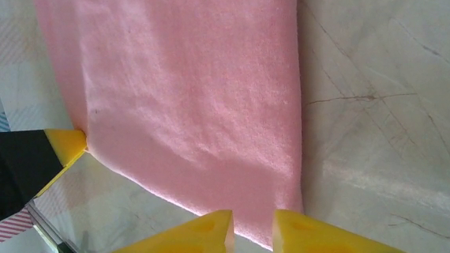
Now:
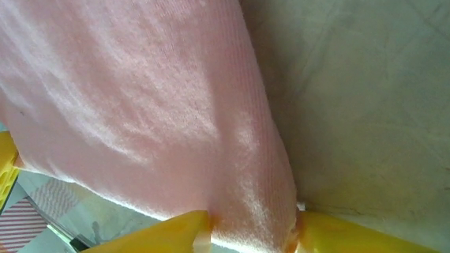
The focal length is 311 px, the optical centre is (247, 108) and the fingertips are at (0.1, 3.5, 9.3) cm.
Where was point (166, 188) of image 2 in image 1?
[211, 190]
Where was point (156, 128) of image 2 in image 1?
[222, 151]
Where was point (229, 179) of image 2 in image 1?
[265, 190]
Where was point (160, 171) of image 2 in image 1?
[211, 178]
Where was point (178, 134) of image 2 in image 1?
[237, 157]
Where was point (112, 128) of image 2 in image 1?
[188, 143]
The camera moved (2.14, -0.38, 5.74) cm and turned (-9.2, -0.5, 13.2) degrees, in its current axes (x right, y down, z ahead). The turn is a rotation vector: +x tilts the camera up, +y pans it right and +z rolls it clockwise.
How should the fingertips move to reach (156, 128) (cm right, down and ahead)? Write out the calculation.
Same point in image 1: (222, 151)
Lens distortion: small
Without the rotation = (222, 151) rotated by (9.2, 0.5, -13.2) degrees = (230, 105)
Shift in x = 230 - 156 = 74 px
Pixels from centre = 230 - 247 = -17 px
Depth = (focal length × move right - pixels from centre × move ahead) / shift = (311 × 2.14 - (-17) × 5.74) / 74 = (665.54 - (-97.58)) / 74 = 763.12 / 74 = 10.3 cm
Right of the camera = (x - centre x) × depth / focal length = (156 - 247) × 10.3 / 311 = -3.0 cm
Down from the camera = (y - centre y) × depth / focal length = (128 - 108) × 10.3 / 311 = 0.7 cm
From the fingertips = (right, down, depth) - fingertips = (-3.0, 0.7, 10.3) - (0.1, 3.5, 9.3) = (-3.1, -2.8, 1.0) cm
Is that point where the fingertips would close? no
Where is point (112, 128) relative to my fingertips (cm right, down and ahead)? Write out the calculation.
Same point in image 1: (188, 143)
Lens distortion: small
Without the rotation = (188, 143) rotated by (9.2, 0.5, -13.2) degrees = (195, 105)
Shift in x = 195 - 112 = 83 px
Pixels from centre = 195 - 247 = -52 px
Depth = (focal length × move right - pixels from centre × move ahead) / shift = (311 × 2.14 - (-52) × 5.74) / 83 = (665.54 - (-298.48)) / 83 = 964.02 / 83 = 11.6 cm
Right of the camera = (x - centre x) × depth / focal length = (112 - 247) × 11.6 / 311 = -5.0 cm
Down from the camera = (y - centre y) × depth / focal length = (128 - 108) × 11.6 / 311 = 0.7 cm
From the fingertips = (right, down, depth) - fingertips = (-5.0, 0.7, 11.6) - (0.1, 3.5, 9.3) = (-5.1, -2.8, 2.3) cm
Is that point where the fingertips would close? no
